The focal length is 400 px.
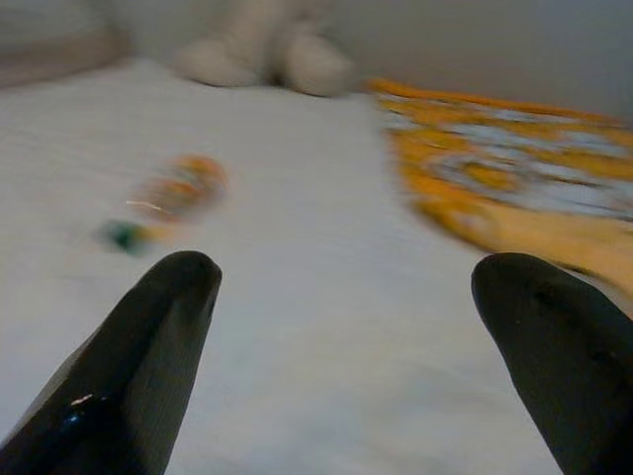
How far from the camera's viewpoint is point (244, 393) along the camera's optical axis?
0.281 metres

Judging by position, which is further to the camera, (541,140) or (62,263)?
(541,140)

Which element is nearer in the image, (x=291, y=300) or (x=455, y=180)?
(x=291, y=300)

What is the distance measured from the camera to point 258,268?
40.4 centimetres

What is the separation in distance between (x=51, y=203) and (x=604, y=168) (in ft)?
3.043

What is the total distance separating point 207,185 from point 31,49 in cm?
71.4

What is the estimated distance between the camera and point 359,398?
11.32 inches

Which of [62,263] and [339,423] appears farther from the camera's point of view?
[62,263]

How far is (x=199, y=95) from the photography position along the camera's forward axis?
3.223ft

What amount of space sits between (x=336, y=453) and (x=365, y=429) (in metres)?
0.026

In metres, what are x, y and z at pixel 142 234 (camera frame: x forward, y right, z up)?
(0.425, -0.182, 0.001)

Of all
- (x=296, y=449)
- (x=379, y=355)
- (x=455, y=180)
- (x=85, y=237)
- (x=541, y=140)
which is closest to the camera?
(x=296, y=449)

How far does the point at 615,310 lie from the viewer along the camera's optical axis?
0.232ft

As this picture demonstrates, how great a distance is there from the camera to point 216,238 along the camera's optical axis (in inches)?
17.38

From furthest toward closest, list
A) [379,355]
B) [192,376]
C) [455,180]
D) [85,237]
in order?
[455,180] → [85,237] → [379,355] → [192,376]

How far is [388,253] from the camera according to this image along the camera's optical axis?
0.452m

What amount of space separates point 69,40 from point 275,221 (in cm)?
87.9

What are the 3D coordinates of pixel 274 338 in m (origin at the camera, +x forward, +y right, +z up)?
(0.327, -0.033, -0.084)

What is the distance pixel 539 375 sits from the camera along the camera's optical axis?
7.9 cm

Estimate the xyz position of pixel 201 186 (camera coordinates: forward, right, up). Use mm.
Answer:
(501, -142, 60)

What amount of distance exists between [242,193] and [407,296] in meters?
0.272

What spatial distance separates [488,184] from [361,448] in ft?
1.600

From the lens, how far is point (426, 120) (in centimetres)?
95.1
